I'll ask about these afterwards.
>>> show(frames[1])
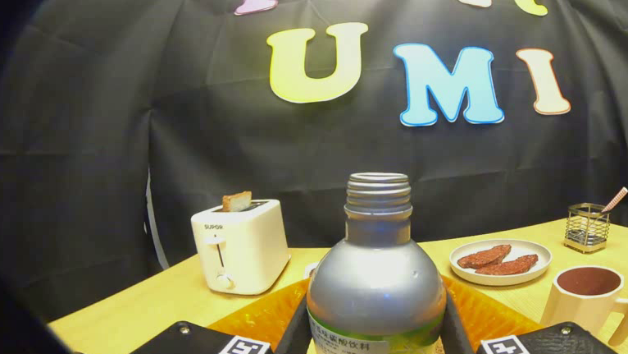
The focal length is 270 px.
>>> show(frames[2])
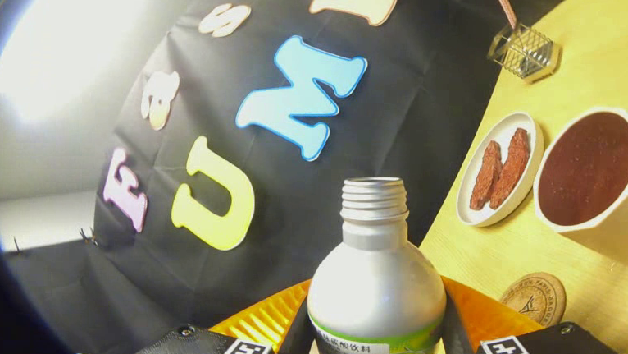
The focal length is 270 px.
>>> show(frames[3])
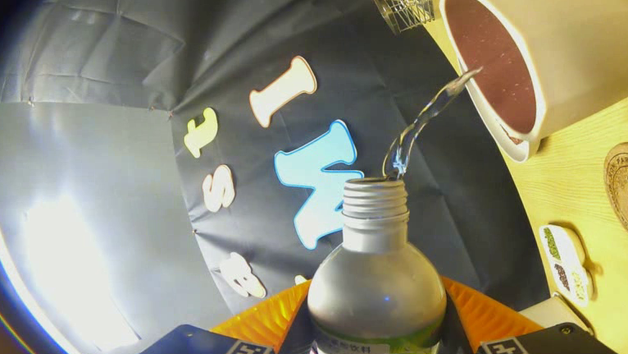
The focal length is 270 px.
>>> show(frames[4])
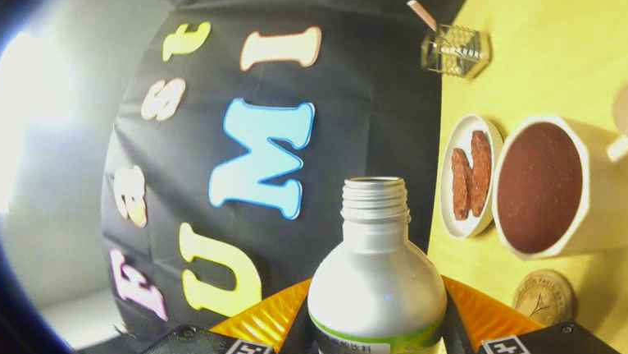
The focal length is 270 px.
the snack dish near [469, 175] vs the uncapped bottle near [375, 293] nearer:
the uncapped bottle
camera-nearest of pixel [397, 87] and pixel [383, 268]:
pixel [383, 268]
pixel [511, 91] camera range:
24.6 cm
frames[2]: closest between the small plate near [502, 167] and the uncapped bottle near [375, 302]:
the uncapped bottle
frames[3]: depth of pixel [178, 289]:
125.7 cm
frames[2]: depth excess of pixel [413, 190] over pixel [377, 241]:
49.8 cm
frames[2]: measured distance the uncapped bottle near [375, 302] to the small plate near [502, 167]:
31.1 cm
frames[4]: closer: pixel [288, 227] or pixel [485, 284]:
pixel [485, 284]
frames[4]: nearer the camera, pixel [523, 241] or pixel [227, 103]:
pixel [523, 241]
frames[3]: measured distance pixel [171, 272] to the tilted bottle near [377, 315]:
156.0 cm
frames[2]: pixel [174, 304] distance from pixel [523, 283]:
104.8 cm
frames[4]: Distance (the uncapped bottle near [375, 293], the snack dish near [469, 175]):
28.4 cm
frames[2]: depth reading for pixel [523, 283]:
16.0 cm
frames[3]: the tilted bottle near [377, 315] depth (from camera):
8.8 cm
